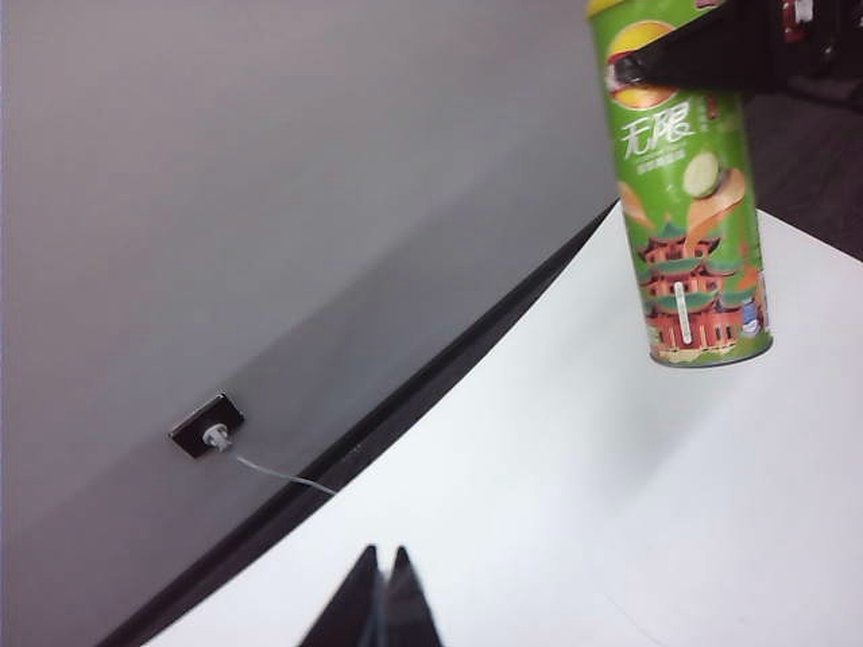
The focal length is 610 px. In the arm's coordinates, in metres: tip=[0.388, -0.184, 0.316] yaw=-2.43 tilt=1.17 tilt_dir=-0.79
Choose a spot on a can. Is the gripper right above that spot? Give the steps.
Can: at (678, 140)
Spot straight below the gripper: below the picture
Offset right in the picture ≈ 0.111 m
Offset up in the picture ≈ 0.244 m
Picture right, in the arm's axes = (cos(yaw), sin(yaw)) = (cos(-2.43), sin(-2.43)) = (-0.757, -0.653)
Picture up, in the arm's axes = (-sin(yaw), cos(yaw)) = (0.653, -0.757)
Move = offset right × picture right + offset up × picture up = 0.111 × (-0.757, -0.653) + 0.244 × (0.653, -0.757) = (0.075, -0.257) m
Target = tip + move = (0.388, -0.184) + (0.075, -0.257) = (0.463, -0.441) m
Length of the move = √(0.075² + (-0.257)²) = 0.268 m
Lined up (within 0.02 m)? 0.268 ≥ 0.02, so no
